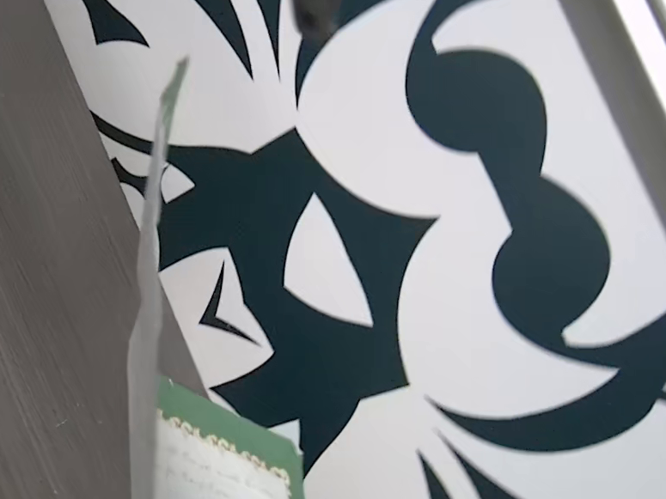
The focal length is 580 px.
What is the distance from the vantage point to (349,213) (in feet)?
1.70

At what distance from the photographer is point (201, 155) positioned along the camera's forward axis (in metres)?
0.54

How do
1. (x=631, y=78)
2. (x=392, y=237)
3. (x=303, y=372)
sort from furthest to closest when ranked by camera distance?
(x=303, y=372) → (x=392, y=237) → (x=631, y=78)

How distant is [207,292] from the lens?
56.2cm

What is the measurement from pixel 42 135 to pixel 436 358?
38.3cm

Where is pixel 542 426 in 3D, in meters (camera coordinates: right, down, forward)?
(0.152, 0.130, 0.507)

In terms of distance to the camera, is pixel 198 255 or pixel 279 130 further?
pixel 198 255

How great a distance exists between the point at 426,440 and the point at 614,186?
9.04 inches

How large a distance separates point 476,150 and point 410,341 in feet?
0.49

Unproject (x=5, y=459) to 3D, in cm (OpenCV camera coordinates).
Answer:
(-20.7, 12.6, 32.3)

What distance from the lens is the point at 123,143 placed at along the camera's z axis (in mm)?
558

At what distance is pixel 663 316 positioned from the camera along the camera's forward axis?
473 mm

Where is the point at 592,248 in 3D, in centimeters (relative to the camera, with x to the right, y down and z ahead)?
(17.1, 0.1, 47.6)

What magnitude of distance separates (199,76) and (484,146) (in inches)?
9.70

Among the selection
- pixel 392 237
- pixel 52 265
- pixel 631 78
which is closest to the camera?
pixel 52 265

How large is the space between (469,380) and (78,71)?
455 millimetres

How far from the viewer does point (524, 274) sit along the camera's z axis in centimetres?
49.0

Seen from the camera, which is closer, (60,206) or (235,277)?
(60,206)

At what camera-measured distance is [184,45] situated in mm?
529

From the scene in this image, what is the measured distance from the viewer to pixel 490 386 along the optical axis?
0.51 metres

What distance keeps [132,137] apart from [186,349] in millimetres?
206

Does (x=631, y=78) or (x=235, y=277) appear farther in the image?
(x=235, y=277)

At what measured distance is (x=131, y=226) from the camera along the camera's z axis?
0.54m
